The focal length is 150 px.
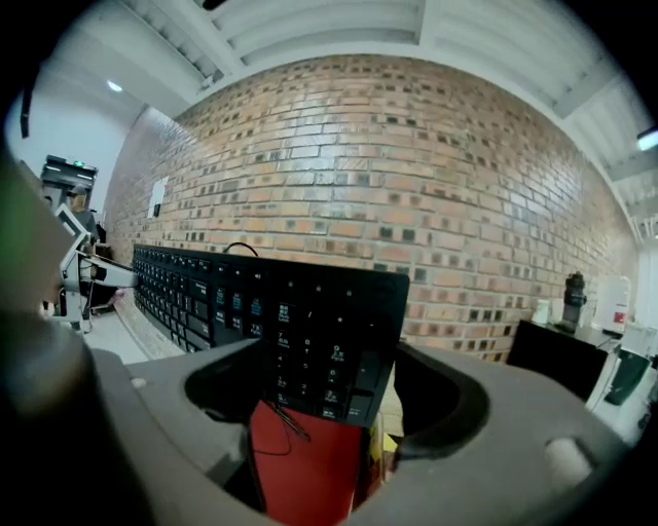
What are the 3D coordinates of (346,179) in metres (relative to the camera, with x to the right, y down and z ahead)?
(0.061, -0.303, 0.506)

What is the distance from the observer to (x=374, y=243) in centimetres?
49.3

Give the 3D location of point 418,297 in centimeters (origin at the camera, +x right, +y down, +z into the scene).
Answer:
(29.5, 10.8, 46.8)

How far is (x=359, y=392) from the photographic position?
8.2cm

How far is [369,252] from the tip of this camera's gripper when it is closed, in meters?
0.424

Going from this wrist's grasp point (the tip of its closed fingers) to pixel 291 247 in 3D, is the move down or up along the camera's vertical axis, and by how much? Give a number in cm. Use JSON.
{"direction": "up", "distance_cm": 11.7}

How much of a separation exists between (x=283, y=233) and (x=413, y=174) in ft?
1.697

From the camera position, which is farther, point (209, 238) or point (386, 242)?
point (209, 238)

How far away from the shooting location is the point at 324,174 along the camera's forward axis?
52.0 cm

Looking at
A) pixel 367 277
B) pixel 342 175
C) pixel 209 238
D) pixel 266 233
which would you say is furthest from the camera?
pixel 209 238

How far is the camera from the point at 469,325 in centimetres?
43.0

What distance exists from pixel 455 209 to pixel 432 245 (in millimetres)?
165

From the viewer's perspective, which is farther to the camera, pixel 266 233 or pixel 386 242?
pixel 266 233

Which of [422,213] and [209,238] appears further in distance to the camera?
[209,238]

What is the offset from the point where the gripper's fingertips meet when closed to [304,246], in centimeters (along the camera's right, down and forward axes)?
(-8.0, -11.9, 43.1)

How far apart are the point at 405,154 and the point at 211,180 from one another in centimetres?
90.3

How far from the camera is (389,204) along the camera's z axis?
1.581 feet

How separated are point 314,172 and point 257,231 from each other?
1.036 ft

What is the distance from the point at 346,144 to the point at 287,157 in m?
0.243

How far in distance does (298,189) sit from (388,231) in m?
0.356

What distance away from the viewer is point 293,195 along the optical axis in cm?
54.3

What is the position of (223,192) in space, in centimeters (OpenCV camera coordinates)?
(-49.9, -34.1, 60.9)

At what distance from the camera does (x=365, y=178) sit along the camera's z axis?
1.620ft

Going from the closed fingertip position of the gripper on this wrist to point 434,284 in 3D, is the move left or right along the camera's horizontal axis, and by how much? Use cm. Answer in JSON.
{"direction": "right", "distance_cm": 35.4}

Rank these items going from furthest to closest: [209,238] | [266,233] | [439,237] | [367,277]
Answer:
[209,238] → [266,233] → [439,237] → [367,277]

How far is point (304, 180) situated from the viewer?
53.4cm

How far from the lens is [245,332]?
0.324ft
